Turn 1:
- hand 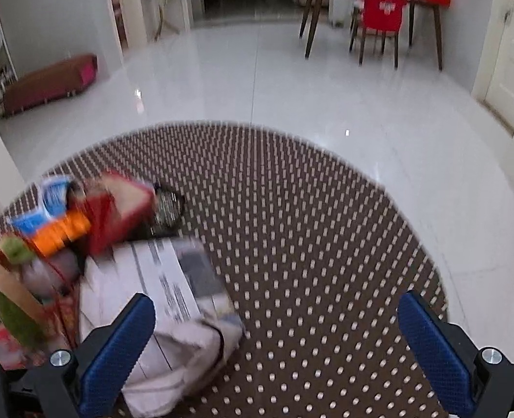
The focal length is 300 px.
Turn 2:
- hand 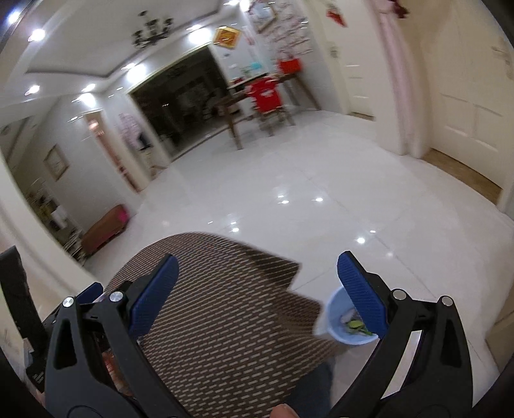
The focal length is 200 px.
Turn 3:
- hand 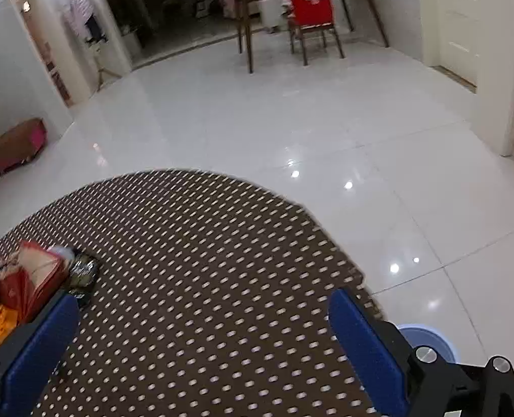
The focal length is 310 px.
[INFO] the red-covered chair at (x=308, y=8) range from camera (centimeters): 230.6
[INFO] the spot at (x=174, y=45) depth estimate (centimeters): 439.6
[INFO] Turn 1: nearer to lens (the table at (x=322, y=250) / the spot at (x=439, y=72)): table at (x=322, y=250)
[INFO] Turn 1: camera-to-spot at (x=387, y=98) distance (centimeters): 204.7
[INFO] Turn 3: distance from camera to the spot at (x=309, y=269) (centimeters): 25.0
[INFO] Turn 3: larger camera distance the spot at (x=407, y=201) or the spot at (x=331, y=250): spot at (x=407, y=201)
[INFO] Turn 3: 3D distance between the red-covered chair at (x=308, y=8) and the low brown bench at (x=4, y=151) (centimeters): 330.7
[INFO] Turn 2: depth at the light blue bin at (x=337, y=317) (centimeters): 68.1
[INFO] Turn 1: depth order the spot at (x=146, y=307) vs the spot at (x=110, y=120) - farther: spot at (x=110, y=120)
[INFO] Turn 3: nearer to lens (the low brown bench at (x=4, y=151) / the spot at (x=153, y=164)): spot at (x=153, y=164)
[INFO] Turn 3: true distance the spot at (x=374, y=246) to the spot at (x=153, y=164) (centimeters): 141.2
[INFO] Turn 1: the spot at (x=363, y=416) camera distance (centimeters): 16.7
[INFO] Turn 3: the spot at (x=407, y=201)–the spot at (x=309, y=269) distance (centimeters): 118.5
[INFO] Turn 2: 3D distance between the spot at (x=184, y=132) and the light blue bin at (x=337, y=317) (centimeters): 564.7
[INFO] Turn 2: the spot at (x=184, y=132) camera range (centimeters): 516.9
